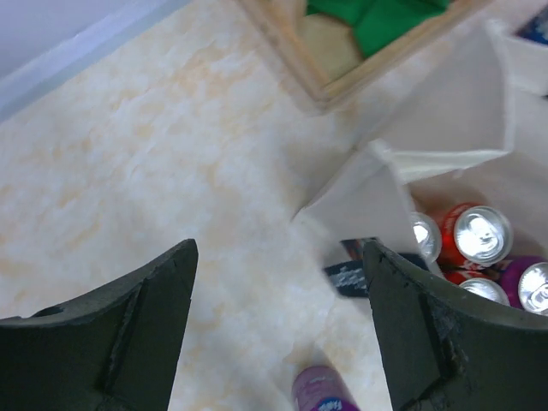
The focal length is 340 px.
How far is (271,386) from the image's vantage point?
0.393 meters

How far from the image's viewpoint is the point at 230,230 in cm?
41.5

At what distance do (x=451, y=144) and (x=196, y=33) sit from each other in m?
0.379

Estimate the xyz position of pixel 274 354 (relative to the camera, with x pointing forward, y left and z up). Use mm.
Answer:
(398, 5, -178)

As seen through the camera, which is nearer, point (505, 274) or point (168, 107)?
point (505, 274)

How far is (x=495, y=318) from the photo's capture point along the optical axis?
6.6 cm

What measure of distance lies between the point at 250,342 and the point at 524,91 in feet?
1.172

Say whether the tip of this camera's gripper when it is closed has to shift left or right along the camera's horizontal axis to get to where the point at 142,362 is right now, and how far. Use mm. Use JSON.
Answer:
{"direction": "left", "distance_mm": 38}

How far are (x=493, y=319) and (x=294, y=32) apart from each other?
15.82 inches

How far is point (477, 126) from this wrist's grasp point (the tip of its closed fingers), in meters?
0.136

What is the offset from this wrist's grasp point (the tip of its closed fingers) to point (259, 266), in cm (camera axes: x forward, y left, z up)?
(26.1, 2.5, -5.5)

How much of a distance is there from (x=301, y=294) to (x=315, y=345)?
62mm

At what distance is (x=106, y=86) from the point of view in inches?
17.12

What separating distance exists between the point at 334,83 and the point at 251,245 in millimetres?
216

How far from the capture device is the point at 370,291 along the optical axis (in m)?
0.136

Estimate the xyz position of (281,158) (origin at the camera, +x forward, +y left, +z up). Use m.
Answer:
(0.428, -0.004, 0.060)

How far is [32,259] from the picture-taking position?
1.326 feet

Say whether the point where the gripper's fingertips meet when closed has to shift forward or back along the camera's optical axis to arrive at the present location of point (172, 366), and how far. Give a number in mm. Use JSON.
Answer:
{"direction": "back", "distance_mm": 33}

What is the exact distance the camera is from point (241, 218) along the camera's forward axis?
0.417 meters

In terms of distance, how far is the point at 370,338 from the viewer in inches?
15.87

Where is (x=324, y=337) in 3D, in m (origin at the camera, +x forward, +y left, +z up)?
(0.402, -0.055, -0.159)

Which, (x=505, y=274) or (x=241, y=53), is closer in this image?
(x=505, y=274)

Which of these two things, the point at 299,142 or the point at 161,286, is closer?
the point at 161,286

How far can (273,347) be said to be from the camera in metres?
0.399

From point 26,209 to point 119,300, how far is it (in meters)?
0.429

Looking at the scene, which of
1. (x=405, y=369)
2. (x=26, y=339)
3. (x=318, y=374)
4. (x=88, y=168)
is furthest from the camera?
(x=88, y=168)

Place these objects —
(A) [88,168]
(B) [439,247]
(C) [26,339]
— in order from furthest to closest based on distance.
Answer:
(A) [88,168]
(B) [439,247]
(C) [26,339]
